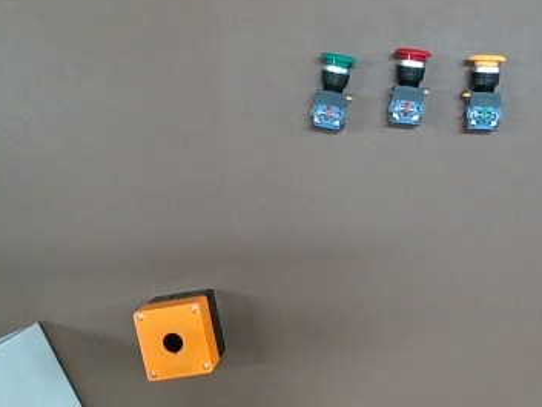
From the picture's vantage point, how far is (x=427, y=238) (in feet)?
2.14

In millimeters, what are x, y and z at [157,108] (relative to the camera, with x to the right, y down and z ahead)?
(-123, -105, 684)

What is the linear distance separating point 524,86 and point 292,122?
25.5cm

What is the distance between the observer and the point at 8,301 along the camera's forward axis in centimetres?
73.8

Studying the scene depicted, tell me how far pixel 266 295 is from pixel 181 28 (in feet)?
1.01

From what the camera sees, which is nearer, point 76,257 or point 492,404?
point 492,404

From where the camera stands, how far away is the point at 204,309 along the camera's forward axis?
65.0cm

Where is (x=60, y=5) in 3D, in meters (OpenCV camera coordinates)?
(-0.225, -0.214, 0.688)

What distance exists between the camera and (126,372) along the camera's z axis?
0.73 metres

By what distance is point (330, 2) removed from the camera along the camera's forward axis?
2.098 feet

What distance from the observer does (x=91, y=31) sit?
68.6cm

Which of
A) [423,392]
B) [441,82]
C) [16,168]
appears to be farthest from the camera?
[16,168]

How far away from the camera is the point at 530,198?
62.7 cm

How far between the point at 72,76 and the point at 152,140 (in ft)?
0.37

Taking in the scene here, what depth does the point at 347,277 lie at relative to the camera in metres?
0.67

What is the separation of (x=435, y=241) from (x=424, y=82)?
0.18 meters

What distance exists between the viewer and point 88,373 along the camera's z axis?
733 mm

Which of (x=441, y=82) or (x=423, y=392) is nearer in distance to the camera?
(x=441, y=82)

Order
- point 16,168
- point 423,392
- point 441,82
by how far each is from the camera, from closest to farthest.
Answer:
point 441,82 < point 423,392 < point 16,168

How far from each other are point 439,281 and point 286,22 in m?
0.33

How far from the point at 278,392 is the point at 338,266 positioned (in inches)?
6.64

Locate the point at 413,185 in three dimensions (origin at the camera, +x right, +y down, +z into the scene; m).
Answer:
(0.159, -0.020, 0.647)
